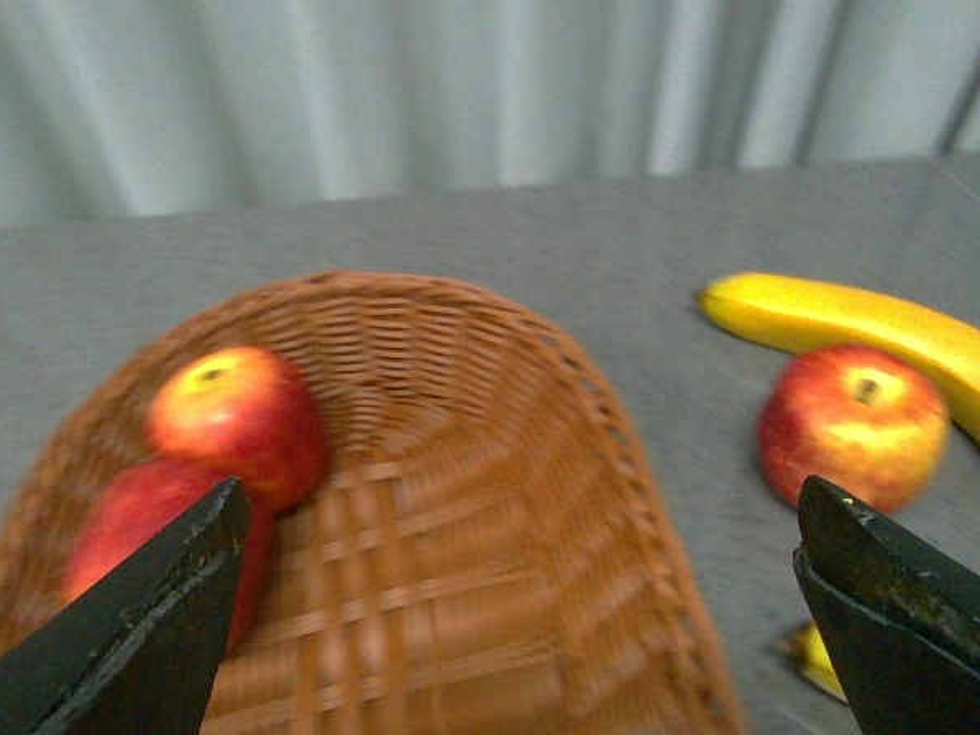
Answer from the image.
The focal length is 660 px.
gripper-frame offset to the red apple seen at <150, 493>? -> Left: 115 millimetres, then down: 88 millimetres, then forward: 95 millimetres
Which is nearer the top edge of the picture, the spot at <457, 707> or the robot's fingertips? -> The robot's fingertips
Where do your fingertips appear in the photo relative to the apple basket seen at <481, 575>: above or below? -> Above
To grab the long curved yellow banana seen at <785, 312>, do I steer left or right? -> Right
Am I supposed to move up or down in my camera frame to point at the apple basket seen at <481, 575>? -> Down
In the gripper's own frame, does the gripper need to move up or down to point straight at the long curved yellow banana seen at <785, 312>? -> Down
